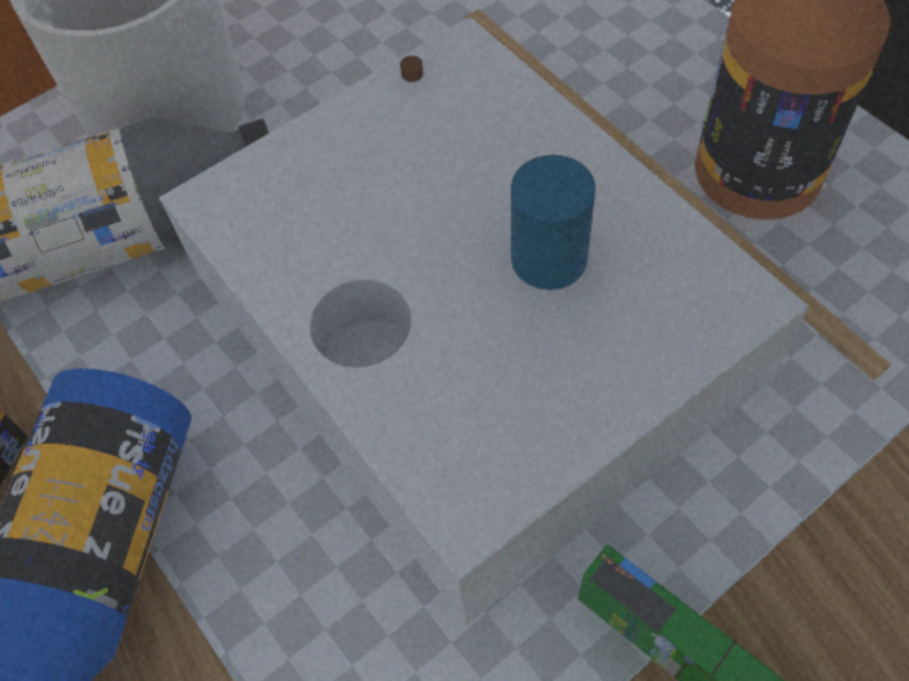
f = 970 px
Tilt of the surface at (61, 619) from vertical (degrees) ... 51
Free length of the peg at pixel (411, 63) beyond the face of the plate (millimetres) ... 7
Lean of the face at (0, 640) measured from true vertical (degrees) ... 60
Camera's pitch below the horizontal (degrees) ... 60
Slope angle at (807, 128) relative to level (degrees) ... 90
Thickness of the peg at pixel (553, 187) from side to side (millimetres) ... 31
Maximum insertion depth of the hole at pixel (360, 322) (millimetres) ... 33
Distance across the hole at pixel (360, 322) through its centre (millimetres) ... 41
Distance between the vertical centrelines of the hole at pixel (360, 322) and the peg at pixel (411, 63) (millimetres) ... 136
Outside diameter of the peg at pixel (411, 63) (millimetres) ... 11
